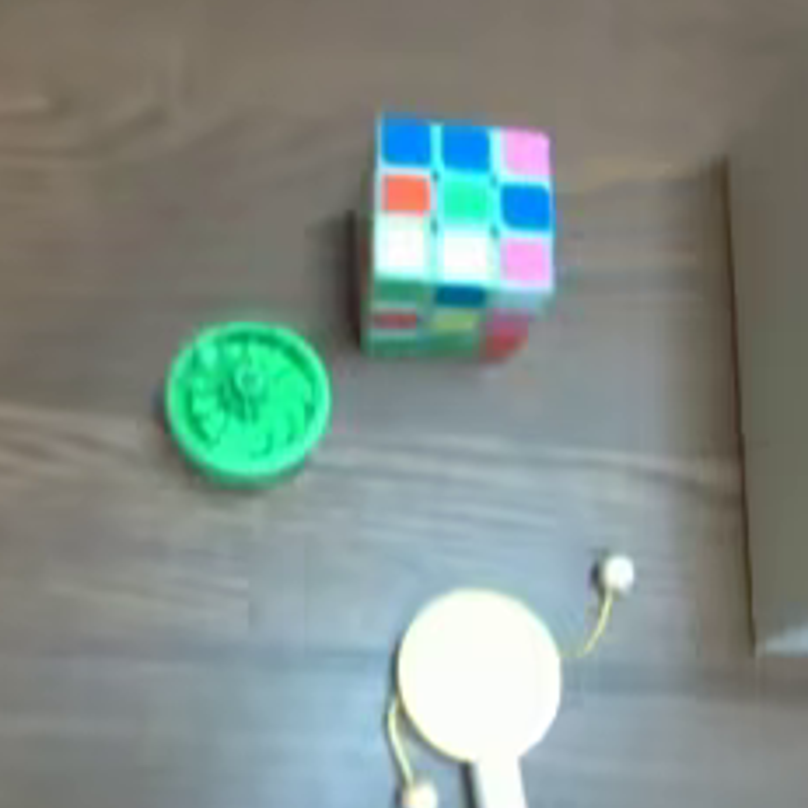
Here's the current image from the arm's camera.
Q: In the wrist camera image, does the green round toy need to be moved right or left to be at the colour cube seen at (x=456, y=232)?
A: right
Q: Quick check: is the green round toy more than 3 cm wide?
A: Yes.
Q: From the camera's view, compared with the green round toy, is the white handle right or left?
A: right
